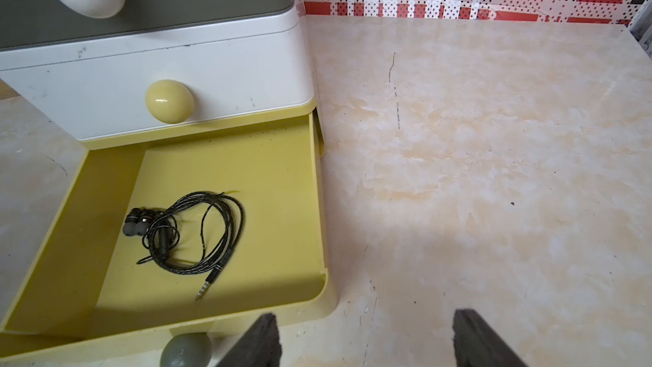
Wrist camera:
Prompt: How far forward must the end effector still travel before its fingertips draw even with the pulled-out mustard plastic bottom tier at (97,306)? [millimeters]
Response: Approximately 91 mm.

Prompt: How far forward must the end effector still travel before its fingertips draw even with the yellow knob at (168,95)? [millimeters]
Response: Approximately 129 mm.

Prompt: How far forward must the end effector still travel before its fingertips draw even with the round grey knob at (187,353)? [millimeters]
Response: Approximately 44 mm.

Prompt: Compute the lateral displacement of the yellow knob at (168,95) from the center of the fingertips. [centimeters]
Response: Left: 13.8 cm.

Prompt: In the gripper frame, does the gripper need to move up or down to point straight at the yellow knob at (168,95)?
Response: Up.

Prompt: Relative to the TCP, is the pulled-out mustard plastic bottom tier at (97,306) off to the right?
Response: No.

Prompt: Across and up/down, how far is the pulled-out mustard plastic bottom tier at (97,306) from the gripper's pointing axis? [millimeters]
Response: Left: 219 mm, then down: 99 mm.

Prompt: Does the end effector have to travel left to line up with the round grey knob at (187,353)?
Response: Yes.

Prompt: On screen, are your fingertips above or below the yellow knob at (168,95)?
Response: Below.

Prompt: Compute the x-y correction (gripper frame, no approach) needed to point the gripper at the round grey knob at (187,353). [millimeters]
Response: Left: 113 mm, then down: 81 mm.

